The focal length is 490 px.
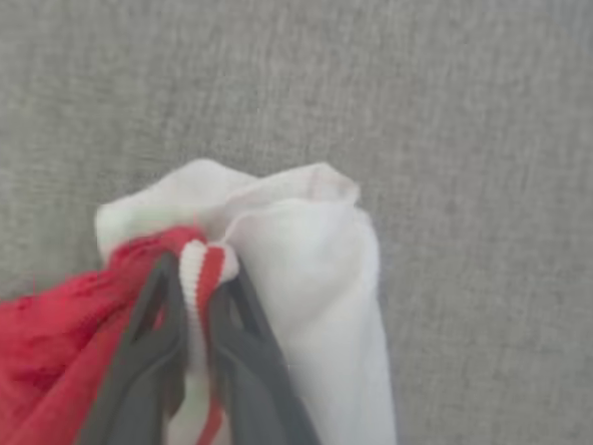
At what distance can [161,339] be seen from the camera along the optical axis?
74mm

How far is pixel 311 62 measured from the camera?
0.370 feet

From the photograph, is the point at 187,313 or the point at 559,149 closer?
the point at 187,313

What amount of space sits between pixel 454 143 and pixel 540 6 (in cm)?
4.0

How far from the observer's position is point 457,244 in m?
0.12

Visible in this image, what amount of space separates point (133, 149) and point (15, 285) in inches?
1.59

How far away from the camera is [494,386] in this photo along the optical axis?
11.7 centimetres

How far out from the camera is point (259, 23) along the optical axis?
0.11 m

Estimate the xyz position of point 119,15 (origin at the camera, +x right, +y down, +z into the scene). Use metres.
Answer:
(-0.040, -0.047, 0.107)

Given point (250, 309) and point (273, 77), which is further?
point (273, 77)

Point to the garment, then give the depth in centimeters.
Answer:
[316, 284], 9.5 centimeters

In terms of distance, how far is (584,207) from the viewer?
0.404 feet

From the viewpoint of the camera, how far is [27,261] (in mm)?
102

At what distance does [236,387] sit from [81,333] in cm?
4.1

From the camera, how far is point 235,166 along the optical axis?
0.11 m

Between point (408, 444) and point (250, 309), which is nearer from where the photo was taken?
point (250, 309)

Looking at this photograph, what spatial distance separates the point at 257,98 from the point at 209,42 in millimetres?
17

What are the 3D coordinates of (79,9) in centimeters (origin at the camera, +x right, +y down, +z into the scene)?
(-4.9, -4.9, 10.6)
